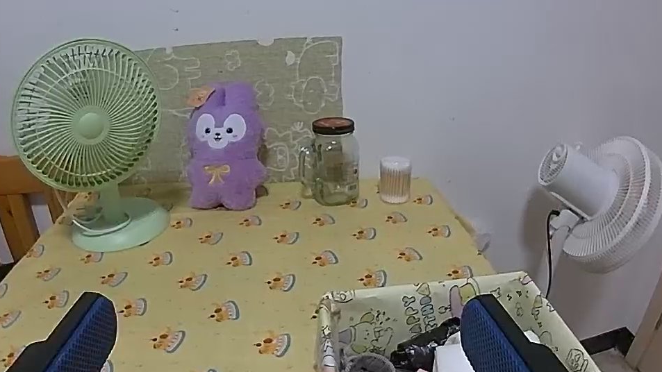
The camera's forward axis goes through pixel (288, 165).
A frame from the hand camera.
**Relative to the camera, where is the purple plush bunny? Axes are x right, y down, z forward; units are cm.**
[-10.6, -4.5, 72.4]

